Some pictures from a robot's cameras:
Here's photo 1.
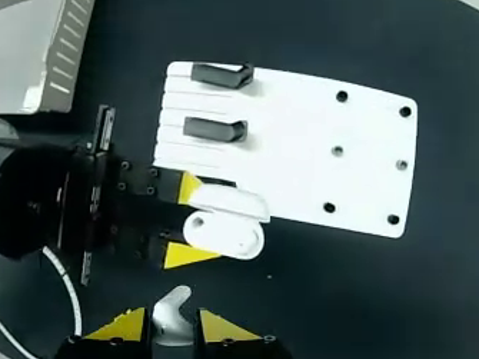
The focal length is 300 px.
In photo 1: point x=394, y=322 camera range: 318 millimeters
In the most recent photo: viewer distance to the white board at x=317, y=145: 319 millimeters
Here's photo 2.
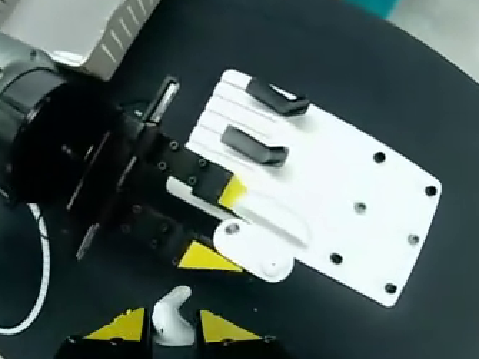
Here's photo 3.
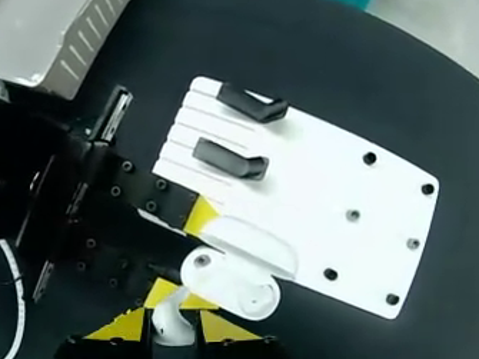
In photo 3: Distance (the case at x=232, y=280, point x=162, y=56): 284 millimeters
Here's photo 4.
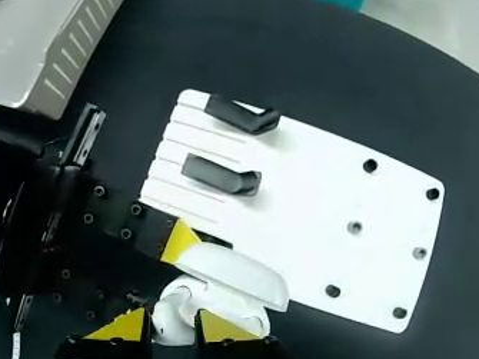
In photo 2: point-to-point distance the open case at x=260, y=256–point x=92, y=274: 255 millimeters
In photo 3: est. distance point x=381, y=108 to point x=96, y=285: 372 millimeters
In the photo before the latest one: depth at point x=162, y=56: 325 millimeters
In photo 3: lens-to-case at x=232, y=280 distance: 133 millimeters
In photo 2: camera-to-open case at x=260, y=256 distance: 165 millimeters
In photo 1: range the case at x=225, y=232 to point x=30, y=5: 514 millimeters
